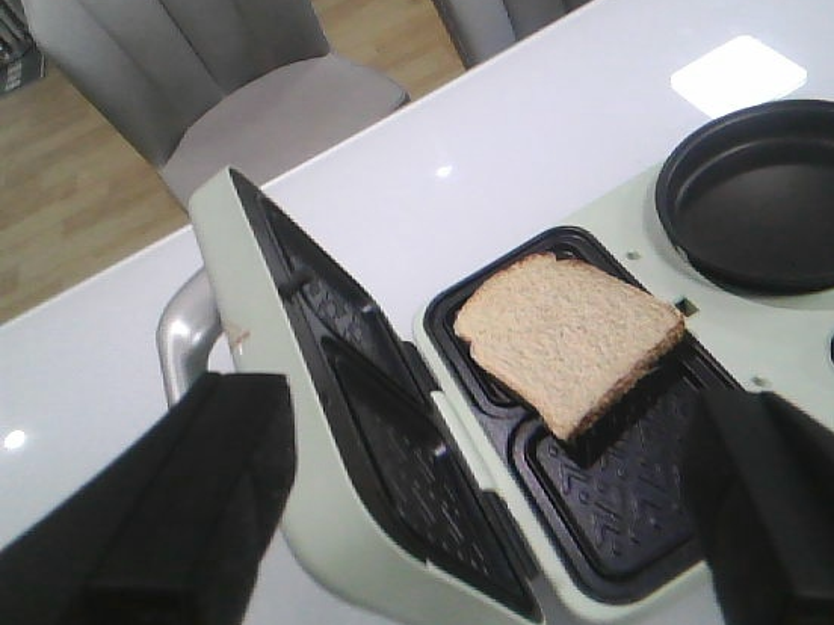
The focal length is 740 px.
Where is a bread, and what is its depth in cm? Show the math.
Pixel: (568, 335)
Opposite edges: (506, 386), (615, 277)
Span in the image = √((615 − 506)² + (386 − 277)²) = 154 px
Real span ≈ 10.1 cm
Distance from the camera = focal length × real span / span in the image = 740 × 10.1 / 154 = 48.5 cm
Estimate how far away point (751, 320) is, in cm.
44.6
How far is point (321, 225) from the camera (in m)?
0.724
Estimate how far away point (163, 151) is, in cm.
149.3
